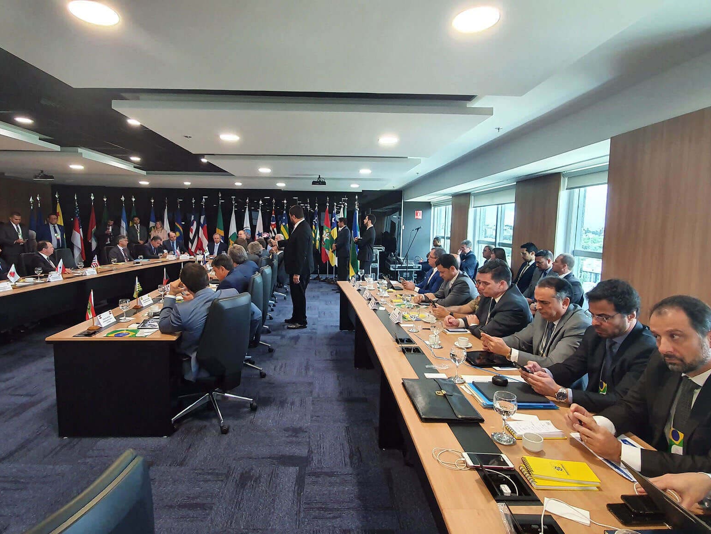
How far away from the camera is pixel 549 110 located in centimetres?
388

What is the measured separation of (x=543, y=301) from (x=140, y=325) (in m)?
2.75

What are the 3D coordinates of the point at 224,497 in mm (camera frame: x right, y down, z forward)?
(-744, 1297, 2044)

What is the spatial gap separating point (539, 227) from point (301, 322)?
12.6 feet

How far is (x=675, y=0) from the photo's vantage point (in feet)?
6.47

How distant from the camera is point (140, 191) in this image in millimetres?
10274

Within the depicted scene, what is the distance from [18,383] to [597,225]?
6.59m

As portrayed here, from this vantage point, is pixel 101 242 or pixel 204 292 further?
pixel 101 242

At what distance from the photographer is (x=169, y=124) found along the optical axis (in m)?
3.47

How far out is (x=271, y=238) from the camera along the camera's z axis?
933cm

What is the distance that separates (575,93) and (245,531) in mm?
4094

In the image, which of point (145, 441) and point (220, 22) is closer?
point (220, 22)

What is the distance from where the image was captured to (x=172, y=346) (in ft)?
8.37

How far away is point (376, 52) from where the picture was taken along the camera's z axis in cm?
210

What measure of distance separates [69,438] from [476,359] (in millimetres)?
2801

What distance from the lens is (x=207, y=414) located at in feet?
9.57

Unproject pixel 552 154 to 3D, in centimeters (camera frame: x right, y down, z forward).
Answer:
(215, -124, 423)

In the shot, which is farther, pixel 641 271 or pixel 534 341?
pixel 641 271

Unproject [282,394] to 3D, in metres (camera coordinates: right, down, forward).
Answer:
(-0.67, 1.15, 3.30)

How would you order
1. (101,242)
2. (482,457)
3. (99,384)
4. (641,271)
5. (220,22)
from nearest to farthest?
1. (482,457)
2. (220,22)
3. (99,384)
4. (641,271)
5. (101,242)

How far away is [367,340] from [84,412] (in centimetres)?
231

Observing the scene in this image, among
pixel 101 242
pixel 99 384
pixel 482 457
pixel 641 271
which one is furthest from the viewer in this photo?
pixel 101 242

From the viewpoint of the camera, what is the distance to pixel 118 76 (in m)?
2.35
